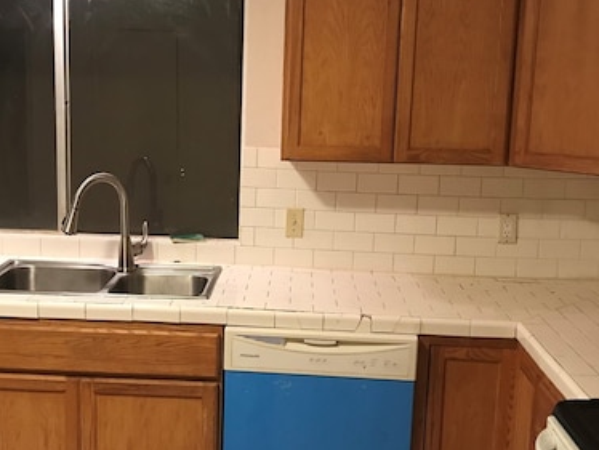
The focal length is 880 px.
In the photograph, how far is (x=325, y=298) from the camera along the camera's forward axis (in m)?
2.81

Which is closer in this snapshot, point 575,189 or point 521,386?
point 521,386

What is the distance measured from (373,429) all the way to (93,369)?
884 mm

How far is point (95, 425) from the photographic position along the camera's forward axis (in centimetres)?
272

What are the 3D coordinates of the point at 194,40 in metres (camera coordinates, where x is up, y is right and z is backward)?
(0.68, -0.39, -3.21)

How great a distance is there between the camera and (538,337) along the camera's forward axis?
248 cm

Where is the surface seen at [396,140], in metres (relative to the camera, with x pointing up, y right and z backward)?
(0.28, 0.31, -2.87)

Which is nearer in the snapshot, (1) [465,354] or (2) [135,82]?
(1) [465,354]

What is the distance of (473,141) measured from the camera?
9.44 ft

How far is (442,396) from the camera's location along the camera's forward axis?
2685mm

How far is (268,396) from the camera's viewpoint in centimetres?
267

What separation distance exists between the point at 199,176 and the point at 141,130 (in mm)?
277

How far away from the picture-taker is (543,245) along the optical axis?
321 cm

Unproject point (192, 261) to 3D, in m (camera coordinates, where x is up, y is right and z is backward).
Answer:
(-0.14, -0.40, -3.25)

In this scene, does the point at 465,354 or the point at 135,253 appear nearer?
the point at 465,354

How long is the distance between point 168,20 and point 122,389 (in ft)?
4.47

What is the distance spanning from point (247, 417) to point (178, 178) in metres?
1.02

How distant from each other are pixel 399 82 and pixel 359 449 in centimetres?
116

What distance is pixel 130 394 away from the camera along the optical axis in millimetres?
2700

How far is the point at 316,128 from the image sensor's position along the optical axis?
2862 mm

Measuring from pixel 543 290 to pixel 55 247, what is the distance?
1.77 meters
